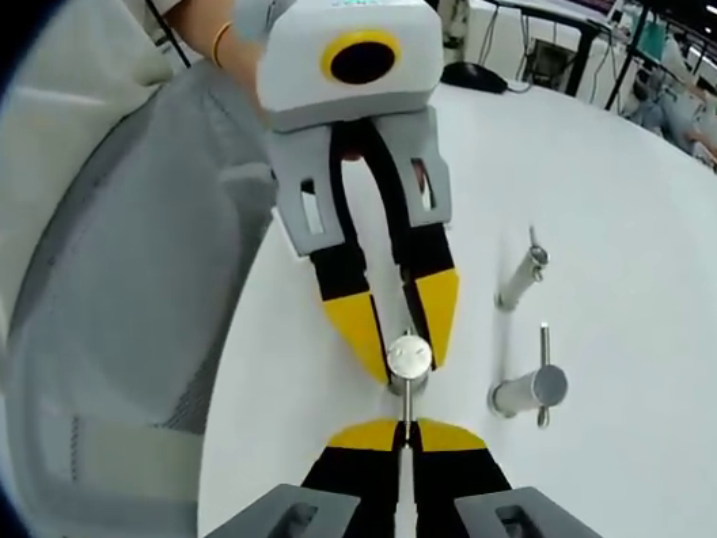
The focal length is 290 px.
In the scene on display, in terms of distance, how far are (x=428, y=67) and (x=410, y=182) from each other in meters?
0.053

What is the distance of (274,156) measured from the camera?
12.1 cm

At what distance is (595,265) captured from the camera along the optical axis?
18.7cm

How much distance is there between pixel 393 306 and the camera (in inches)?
7.72

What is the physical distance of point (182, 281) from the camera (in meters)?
0.223

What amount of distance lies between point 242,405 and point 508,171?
0.314 metres

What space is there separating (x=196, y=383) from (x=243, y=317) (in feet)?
0.373

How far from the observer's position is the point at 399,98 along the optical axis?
11.1 cm

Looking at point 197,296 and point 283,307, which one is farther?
point 197,296

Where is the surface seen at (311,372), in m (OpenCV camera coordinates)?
(-0.032, 0.067, 0.180)

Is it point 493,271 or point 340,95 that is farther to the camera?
point 493,271

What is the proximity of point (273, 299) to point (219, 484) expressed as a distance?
0.485 ft

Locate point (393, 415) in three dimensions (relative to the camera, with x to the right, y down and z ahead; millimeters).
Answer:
(19, 89, 159)

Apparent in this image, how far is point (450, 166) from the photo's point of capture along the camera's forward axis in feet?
0.864

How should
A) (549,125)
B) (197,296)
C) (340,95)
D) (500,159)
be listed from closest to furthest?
(340,95) < (197,296) < (500,159) < (549,125)

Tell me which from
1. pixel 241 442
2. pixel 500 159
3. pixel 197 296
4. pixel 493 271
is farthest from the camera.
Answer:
pixel 500 159

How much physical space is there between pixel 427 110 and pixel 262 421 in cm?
20.8

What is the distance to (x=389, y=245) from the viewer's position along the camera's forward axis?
223 millimetres

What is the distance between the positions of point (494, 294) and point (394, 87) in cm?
15.3

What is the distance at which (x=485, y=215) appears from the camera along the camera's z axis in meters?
0.227

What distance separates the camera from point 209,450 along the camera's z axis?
0.159m

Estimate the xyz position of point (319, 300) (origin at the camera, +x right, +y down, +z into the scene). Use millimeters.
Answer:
(-28, 23, 206)

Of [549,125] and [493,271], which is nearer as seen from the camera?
[493,271]
